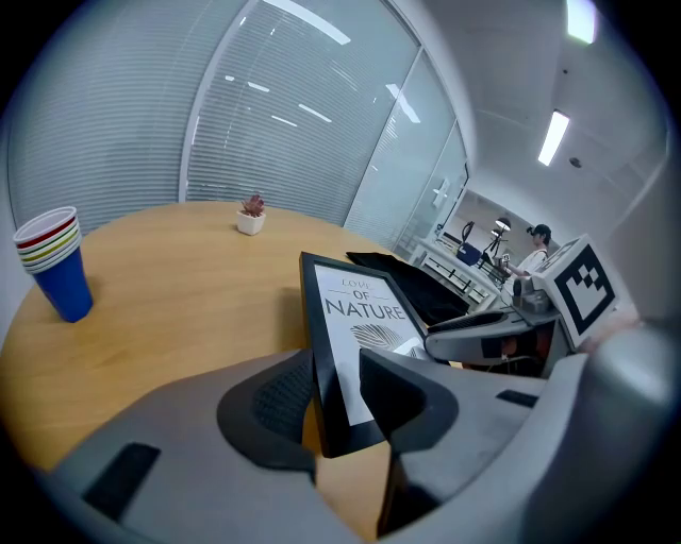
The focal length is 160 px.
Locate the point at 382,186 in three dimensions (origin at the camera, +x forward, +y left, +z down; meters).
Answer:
(1.324, -0.381, -0.780)

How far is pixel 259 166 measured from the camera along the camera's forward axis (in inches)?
27.00

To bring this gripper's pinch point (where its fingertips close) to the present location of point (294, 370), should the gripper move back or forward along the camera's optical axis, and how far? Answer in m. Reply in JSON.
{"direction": "back", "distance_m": 0.028}

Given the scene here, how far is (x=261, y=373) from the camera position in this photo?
69 millimetres

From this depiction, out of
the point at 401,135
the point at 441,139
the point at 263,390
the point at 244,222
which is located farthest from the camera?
the point at 441,139

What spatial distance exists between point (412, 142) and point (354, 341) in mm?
1788

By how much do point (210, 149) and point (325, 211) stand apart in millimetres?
806

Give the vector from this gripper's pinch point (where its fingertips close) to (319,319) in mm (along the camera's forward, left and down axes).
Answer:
(27, 26, -12)

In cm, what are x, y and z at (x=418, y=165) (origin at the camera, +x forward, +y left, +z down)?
(144.7, -84.7, -116.5)

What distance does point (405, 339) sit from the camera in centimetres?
16.0

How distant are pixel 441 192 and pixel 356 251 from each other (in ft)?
8.60

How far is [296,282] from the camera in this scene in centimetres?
26.2

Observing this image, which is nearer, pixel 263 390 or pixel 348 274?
pixel 263 390

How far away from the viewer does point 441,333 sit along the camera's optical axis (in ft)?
0.47

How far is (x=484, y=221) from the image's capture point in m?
3.54

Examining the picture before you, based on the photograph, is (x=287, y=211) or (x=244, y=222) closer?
(x=244, y=222)

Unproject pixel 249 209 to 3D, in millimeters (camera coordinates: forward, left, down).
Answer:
(313, 199, -138)

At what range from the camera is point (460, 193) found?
9.847 ft

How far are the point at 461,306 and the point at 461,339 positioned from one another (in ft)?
1.19

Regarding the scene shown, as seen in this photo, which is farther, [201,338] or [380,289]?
[380,289]

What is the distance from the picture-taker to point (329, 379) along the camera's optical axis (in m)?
0.11

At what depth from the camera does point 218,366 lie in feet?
0.37

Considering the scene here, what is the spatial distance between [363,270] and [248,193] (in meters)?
0.84

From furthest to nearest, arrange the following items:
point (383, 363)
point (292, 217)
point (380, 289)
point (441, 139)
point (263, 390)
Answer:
point (441, 139) → point (292, 217) → point (380, 289) → point (383, 363) → point (263, 390)

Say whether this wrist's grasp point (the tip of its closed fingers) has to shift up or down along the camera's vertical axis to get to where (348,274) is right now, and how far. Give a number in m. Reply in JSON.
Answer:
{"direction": "up", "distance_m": 0.050}

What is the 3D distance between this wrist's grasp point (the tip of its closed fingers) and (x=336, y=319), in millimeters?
40

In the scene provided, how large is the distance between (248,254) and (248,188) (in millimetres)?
682
